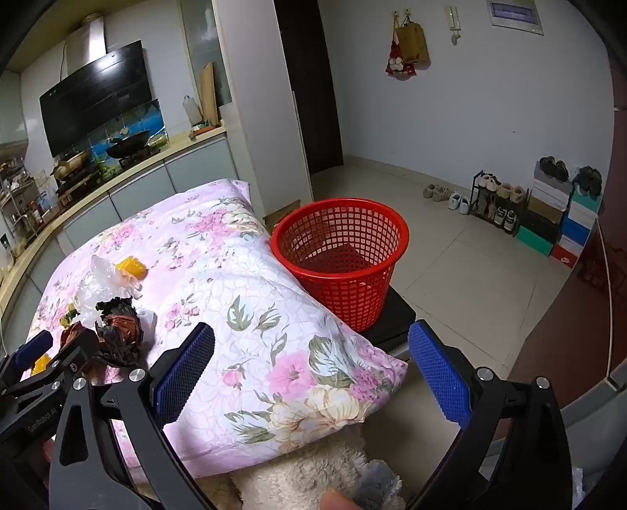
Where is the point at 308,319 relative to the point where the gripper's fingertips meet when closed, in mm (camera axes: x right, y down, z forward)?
(-4, 23, 99)

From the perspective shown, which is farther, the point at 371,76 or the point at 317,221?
the point at 371,76

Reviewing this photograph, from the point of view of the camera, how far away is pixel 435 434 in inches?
22.24

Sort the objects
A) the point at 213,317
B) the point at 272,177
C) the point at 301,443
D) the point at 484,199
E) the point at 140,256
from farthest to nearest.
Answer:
the point at 484,199 > the point at 272,177 > the point at 140,256 > the point at 213,317 > the point at 301,443

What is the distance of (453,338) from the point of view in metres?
0.831

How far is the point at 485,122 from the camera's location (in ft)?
3.769

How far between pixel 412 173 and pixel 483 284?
130.7 centimetres

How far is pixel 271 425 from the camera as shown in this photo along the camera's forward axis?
5.85 inches

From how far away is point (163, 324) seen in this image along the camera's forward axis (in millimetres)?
241

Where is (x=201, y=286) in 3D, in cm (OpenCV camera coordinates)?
(-13.6, 3.6, 27.6)

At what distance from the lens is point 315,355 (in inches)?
7.66

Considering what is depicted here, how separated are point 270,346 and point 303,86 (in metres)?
2.356

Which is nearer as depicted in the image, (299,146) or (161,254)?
(161,254)

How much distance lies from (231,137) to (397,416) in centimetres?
148.5

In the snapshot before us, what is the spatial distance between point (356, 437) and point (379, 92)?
229.2cm

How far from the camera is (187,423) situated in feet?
0.492

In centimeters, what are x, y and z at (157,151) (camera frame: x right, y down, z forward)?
(-93.1, -64.4, 114.0)

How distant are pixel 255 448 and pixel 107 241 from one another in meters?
0.604

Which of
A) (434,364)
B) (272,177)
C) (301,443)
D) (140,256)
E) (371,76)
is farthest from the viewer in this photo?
(371,76)

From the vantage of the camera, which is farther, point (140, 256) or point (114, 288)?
point (140, 256)

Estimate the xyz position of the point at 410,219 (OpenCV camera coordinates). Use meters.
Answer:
(0.664, -0.259, 1.514)

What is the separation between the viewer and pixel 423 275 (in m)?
1.120

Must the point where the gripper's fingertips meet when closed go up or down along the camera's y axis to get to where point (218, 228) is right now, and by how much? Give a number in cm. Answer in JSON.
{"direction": "up", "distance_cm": 8.6}

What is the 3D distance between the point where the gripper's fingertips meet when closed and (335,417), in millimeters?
87

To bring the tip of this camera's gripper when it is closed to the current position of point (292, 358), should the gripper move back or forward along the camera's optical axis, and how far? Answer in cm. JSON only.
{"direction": "forward", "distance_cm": 6.5}

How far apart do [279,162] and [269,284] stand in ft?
3.522

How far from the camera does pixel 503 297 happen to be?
0.903 m
